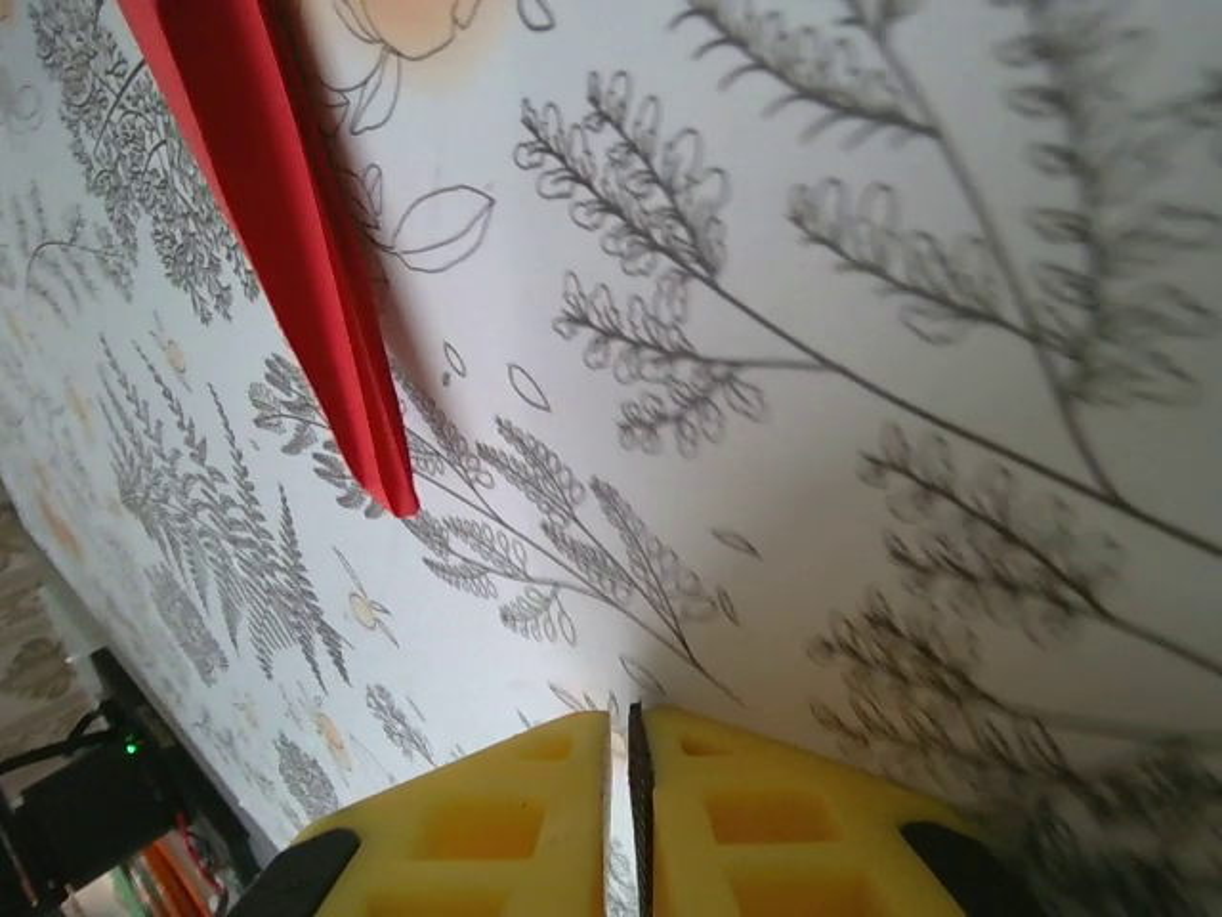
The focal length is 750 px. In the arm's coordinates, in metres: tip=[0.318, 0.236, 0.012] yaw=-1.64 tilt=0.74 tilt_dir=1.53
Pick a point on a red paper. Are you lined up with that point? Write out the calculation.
Red paper: pixel (218, 56)
Spot straight below the gripper: (640, 729)
Gap right in the image ≈ -0.059 m
Gap up in the image ≈ 0.078 m
Image right, in the arm's axes = (cos(yaw), sin(yaw)) = (cos(-1.64), sin(-1.64)) = (-0.069, -0.998)
Image up, in the arm's axes = (-sin(yaw), cos(yaw)) = (0.998, -0.069)
Move = gap right * image right + gap up * image up = -0.059 * (-0.069, -0.998) + 0.078 * (0.998, -0.069) = (0.082, 0.053) m
New position = tip + move = (0.318, 0.236) + (0.082, 0.053) = (0.400, 0.289) m
Distance to move = sqrt(0.082^2 + 0.053^2) = 0.098 m
Lined up (within 0.02 m)? 0.098 >= 0.02, so no
